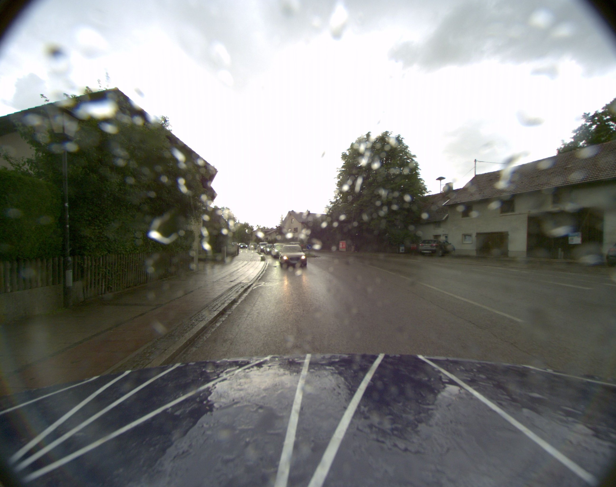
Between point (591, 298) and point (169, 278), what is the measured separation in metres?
13.2

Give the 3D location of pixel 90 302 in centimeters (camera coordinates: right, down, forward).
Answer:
(-529, 135, 522)

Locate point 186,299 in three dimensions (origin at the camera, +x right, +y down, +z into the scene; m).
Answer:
(-3.43, 1.52, 6.08)

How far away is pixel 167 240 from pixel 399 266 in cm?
1252

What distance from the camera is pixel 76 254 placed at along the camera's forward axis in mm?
5045

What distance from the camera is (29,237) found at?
397 cm

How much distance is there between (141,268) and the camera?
22.7 feet

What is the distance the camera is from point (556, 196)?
16.0 m

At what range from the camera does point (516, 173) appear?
68.3 ft

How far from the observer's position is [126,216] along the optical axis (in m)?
6.37

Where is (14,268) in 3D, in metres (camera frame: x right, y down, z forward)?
(-5.37, 0.41, 3.94)

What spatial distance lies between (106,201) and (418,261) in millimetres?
17746

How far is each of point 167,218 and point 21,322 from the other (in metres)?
5.32

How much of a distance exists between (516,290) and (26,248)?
1212 centimetres

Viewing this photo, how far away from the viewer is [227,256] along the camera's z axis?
1798cm

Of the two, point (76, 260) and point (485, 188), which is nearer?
point (76, 260)

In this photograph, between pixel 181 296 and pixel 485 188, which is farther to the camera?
pixel 485 188

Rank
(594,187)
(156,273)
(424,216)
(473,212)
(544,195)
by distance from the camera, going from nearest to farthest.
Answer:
(156,273), (594,187), (544,195), (473,212), (424,216)

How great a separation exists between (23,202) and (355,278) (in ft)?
31.9

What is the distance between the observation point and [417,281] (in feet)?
28.4

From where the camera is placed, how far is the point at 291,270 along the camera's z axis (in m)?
13.0

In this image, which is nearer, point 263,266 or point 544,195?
point 263,266

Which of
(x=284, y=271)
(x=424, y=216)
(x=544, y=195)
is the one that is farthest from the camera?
(x=424, y=216)
